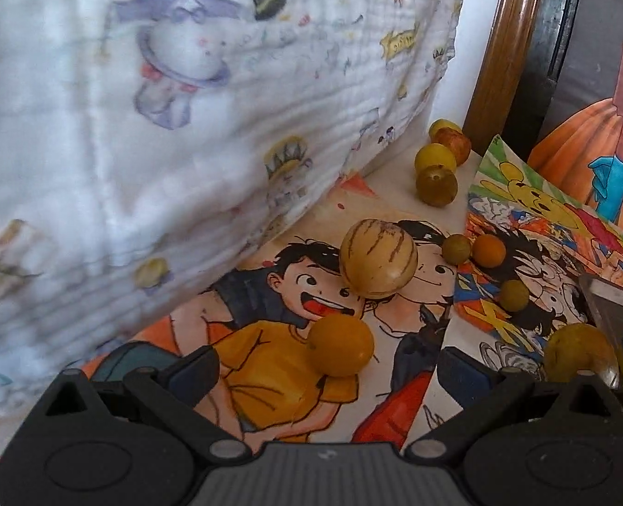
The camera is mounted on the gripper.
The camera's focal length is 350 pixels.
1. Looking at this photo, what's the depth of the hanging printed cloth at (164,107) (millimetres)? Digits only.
91
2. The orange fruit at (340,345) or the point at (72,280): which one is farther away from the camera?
orange fruit at (340,345)
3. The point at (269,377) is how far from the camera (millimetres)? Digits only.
165
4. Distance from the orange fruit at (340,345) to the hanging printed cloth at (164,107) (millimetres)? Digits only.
129
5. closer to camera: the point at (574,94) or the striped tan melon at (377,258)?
striped tan melon at (377,258)
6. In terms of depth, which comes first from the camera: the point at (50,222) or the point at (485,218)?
point at (50,222)
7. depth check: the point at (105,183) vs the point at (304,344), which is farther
point at (304,344)
